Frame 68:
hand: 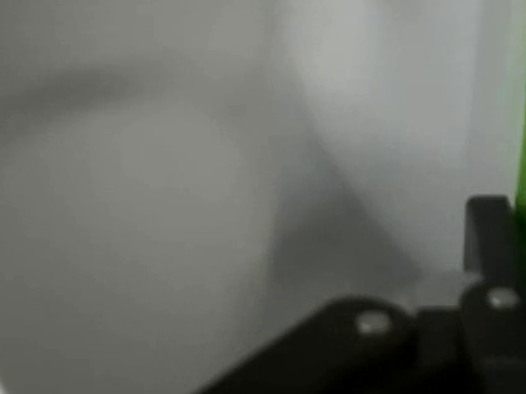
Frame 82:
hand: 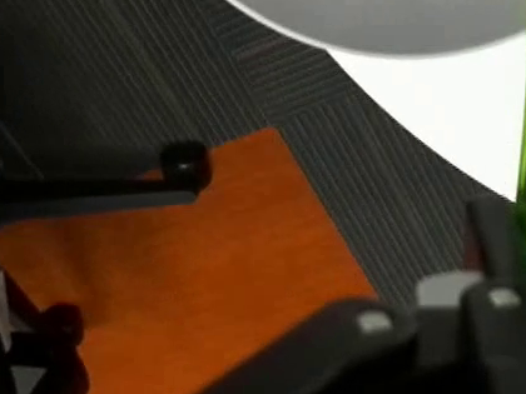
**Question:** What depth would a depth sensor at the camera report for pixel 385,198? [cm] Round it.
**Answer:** Somewhere near 123 centimetres.

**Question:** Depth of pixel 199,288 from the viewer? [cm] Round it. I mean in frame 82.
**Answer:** I'd estimate 138 centimetres.

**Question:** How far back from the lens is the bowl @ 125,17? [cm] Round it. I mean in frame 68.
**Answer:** The depth is 15 centimetres.

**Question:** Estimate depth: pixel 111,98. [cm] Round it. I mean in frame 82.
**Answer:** Maybe 122 centimetres.

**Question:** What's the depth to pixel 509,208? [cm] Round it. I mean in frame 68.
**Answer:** Estimated at 16 centimetres.

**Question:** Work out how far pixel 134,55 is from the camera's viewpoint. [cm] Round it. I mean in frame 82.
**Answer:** Depth: 118 centimetres.

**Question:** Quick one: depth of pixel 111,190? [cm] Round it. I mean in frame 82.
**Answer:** That's 116 centimetres.

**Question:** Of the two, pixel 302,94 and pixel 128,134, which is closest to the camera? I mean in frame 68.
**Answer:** It's pixel 128,134.

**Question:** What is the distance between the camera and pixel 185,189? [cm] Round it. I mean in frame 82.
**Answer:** I'd say 116 centimetres.

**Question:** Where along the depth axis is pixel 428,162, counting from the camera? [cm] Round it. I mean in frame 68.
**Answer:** Estimated at 19 centimetres.

